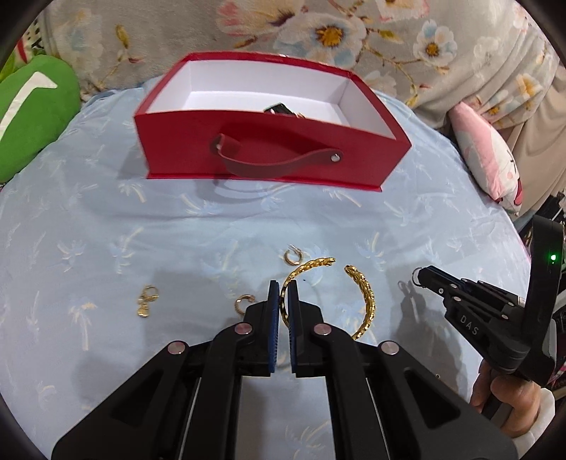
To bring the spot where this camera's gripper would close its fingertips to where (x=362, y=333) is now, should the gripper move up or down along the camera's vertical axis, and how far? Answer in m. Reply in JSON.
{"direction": "down", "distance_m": 0.031}

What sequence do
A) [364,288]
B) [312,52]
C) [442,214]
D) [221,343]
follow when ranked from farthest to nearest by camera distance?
[312,52] > [442,214] > [364,288] > [221,343]

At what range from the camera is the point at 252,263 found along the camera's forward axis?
197 mm

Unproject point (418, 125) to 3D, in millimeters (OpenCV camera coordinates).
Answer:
(384, -296, 479)

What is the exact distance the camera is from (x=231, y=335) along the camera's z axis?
6.8 cm

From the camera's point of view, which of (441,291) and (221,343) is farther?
(441,291)

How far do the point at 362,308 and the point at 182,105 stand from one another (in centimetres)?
41.0

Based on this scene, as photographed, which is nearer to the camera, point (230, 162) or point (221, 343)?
point (221, 343)

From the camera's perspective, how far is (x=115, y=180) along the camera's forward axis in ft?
0.716

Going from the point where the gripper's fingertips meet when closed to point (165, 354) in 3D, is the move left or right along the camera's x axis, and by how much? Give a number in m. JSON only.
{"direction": "left", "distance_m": 0.038}

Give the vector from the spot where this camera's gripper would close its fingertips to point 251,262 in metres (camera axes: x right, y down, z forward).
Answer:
(-0.028, -0.005, 0.067)

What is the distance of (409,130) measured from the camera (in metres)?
0.467

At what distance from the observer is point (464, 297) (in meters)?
0.129

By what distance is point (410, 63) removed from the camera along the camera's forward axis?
0.398 meters

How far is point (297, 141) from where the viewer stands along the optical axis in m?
0.218

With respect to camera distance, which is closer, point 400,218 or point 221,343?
point 221,343

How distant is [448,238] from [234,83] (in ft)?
1.567

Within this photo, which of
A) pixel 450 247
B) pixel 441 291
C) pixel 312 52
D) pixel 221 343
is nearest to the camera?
pixel 221 343

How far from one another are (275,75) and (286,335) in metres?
0.426

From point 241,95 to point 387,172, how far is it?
305 mm

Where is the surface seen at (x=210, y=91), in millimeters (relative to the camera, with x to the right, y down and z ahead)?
(-145, -278, 356)

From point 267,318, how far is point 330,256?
0.147 metres

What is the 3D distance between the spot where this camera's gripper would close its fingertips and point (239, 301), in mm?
61

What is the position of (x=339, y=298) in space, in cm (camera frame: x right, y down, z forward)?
(5.2, 6.4, 19.2)

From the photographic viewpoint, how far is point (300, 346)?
6.9cm

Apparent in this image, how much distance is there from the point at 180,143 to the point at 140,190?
0.078 metres

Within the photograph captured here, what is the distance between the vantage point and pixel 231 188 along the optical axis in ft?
0.804
